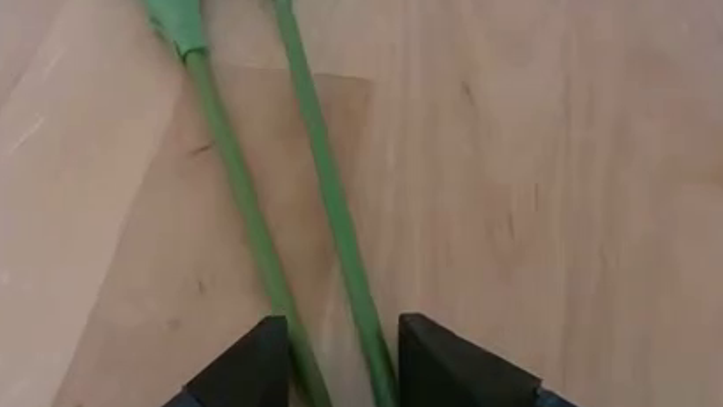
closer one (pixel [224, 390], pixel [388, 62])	Pixel [224, 390]
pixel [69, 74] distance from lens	14.9 centimetres
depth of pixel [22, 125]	13.9 centimetres
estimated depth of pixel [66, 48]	15.4 centimetres
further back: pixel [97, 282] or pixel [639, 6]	Pixel [639, 6]
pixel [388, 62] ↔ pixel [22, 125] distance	9.6 centimetres
